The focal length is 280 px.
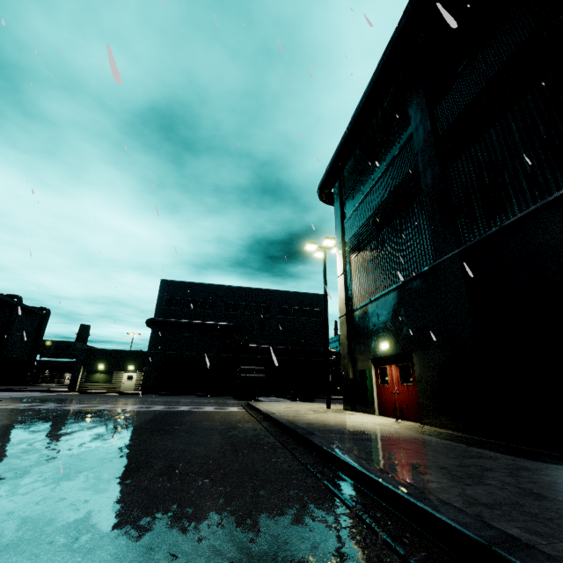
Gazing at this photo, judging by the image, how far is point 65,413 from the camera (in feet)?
38.7

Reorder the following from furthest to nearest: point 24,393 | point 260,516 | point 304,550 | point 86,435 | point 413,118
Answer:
point 24,393, point 413,118, point 86,435, point 260,516, point 304,550

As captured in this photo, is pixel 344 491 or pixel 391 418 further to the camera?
pixel 391 418

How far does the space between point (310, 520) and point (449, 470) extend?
232 cm

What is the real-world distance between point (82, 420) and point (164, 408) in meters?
6.23

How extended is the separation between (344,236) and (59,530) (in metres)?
16.7

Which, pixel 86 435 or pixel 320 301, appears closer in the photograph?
pixel 86 435

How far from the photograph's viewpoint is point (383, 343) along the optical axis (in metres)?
11.7

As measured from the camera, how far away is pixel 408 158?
11.5 metres

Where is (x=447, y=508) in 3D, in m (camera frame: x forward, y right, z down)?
(2.60, 1.53, 2.10)

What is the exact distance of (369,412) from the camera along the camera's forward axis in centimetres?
1257

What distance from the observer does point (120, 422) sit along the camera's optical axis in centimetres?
970

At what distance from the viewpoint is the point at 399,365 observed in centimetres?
1099

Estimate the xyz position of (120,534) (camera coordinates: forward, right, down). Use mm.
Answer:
(2572, -1467, 2311)

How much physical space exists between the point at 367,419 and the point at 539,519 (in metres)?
8.65

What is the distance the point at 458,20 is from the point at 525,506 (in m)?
13.3

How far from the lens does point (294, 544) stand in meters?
2.50

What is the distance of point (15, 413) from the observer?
445 inches

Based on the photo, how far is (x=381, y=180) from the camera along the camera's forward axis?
1357cm

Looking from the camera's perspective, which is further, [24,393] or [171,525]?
[24,393]

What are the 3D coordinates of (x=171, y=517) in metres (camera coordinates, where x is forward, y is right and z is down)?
(2.92, -1.14, 2.45)

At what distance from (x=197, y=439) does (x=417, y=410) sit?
734cm

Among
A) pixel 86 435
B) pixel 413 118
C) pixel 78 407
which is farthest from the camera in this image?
pixel 78 407
